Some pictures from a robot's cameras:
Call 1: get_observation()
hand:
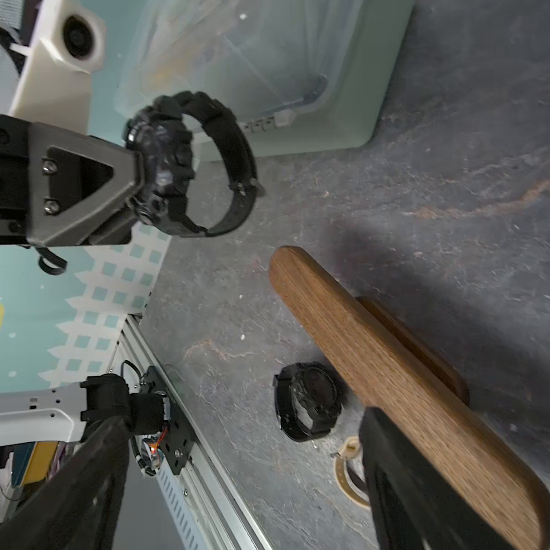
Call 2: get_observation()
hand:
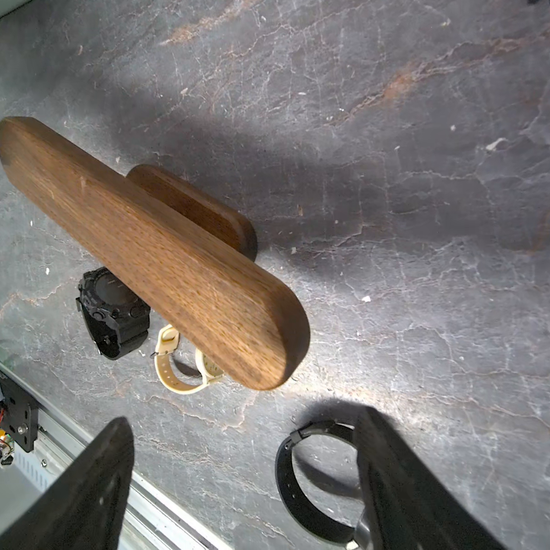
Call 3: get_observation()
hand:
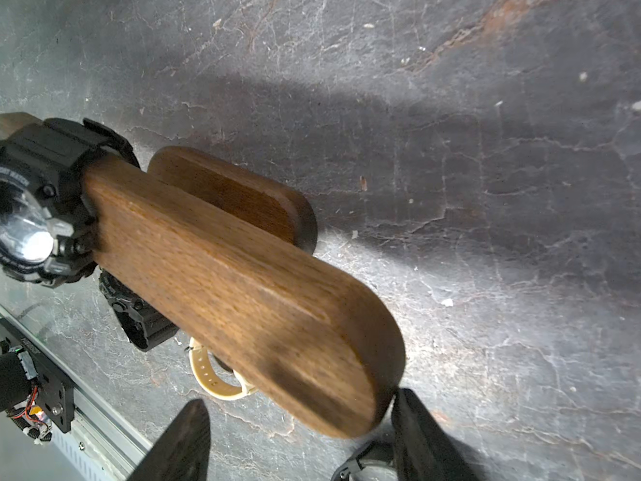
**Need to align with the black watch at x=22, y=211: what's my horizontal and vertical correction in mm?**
left: 116 millimeters; up: 37 millimeters

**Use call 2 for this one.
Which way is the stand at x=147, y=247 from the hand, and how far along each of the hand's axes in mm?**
left: 47 millimeters; up: 26 millimeters; forward: 82 millimeters

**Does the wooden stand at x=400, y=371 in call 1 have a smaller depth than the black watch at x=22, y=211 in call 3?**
no

